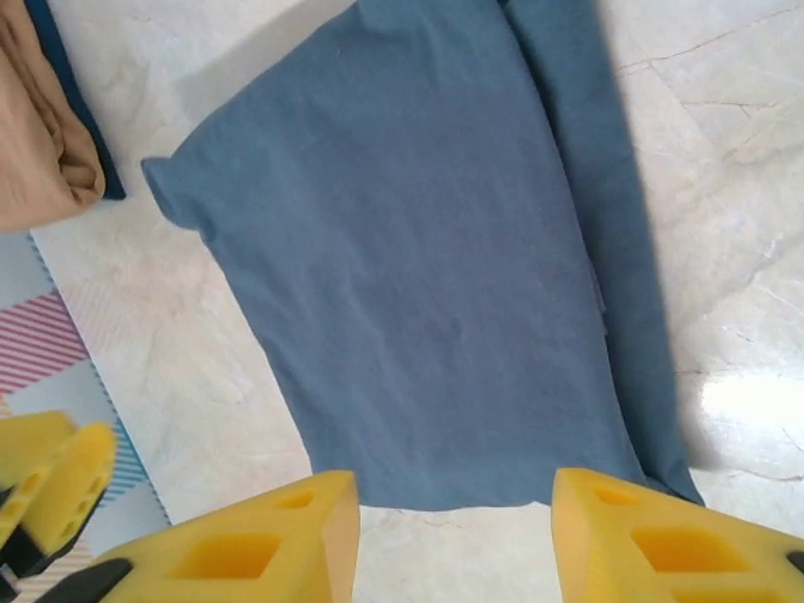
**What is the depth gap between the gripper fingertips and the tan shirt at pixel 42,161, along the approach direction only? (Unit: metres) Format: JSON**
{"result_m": 0.302}

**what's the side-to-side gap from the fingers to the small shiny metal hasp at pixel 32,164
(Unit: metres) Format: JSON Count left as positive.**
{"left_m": null}

